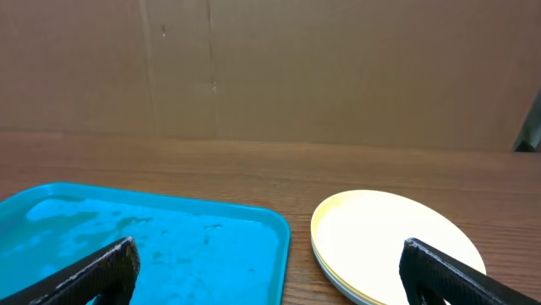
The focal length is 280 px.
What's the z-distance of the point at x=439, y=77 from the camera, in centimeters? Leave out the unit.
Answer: 55.4
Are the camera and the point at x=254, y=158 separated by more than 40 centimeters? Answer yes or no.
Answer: Yes.
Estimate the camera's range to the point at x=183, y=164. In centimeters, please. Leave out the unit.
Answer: 53.5
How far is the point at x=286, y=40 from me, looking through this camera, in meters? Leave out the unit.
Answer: 0.551
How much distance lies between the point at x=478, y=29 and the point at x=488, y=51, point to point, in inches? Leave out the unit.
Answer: 1.9
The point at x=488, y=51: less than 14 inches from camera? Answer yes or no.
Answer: No.
